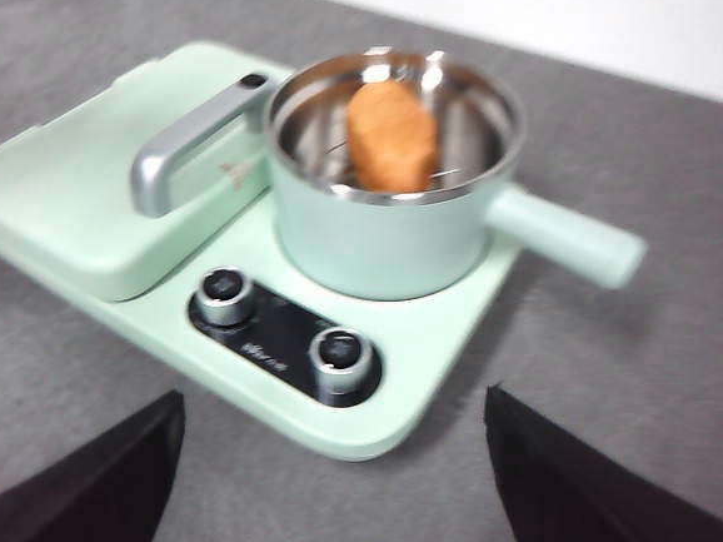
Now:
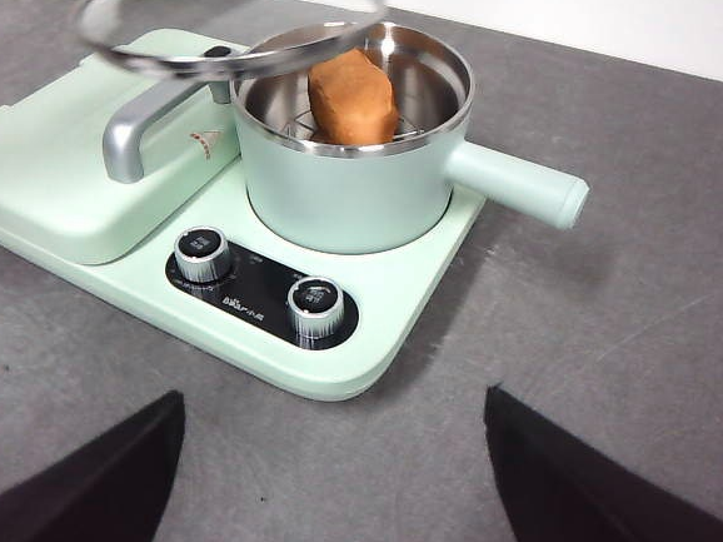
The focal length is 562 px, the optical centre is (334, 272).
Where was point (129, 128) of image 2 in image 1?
[158, 160]
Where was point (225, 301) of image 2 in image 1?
[246, 347]
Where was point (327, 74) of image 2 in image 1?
[365, 109]
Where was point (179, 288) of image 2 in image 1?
[199, 330]
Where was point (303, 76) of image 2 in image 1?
[340, 107]
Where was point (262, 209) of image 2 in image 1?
[289, 247]
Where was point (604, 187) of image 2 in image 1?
[652, 231]
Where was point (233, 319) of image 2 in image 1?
[253, 368]
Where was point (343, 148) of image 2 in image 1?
[377, 195]
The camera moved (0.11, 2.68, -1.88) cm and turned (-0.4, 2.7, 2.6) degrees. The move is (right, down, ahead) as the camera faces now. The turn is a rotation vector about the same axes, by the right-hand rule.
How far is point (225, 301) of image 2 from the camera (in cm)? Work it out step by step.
Match in image 1: (246, 347)
Lens distortion: small
Without the rotation = (246, 347) rotated by (0.4, -2.7, -2.6) degrees = (222, 348)
Disparity in y = 348 - 301 = 47 px
Pixels from centre = 348 - 272 = 76 px
Depth = (focal length * move down - pixels from centre * move ahead) / disparity = (562 * 2.68 - 76 * (-1.88)) / 47 = (1506.16 - (-142.88)) / 47 = 1649.04 / 47 = 35.1 cm
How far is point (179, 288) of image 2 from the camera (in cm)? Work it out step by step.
Match in image 1: (199, 330)
Lens distortion: small
Without the rotation = (199, 330) rotated by (0.4, -2.7, -2.6) degrees = (173, 333)
Disparity in y = 333 - 288 = 45 px
Pixels from centre = 333 - 272 = 61 px
Depth = (focal length * move down - pixels from centre * move ahead) / disparity = (562 * 2.68 - 61 * (-1.88)) / 45 = (1506.16 - (-114.68)) / 45 = 1620.84 / 45 = 36.0 cm
